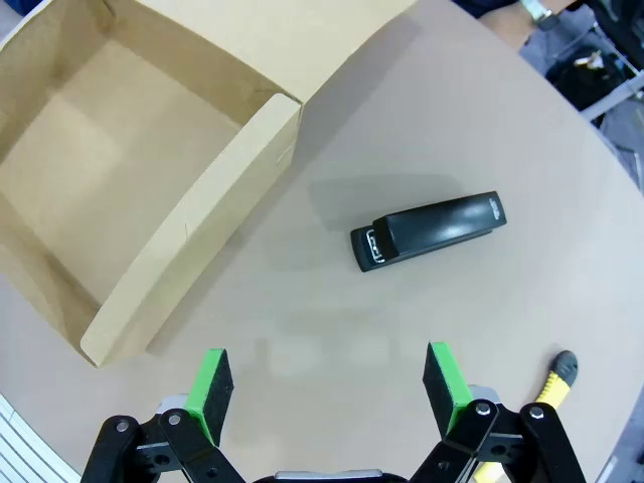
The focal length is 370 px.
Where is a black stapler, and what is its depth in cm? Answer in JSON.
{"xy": [429, 231], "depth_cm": 22.8}
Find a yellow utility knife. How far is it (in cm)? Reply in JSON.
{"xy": [549, 388], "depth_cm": 26.7}
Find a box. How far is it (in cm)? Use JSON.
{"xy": [151, 202], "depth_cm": 25.3}
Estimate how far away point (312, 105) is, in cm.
28.3
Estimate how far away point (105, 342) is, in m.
0.155
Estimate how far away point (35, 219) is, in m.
0.235
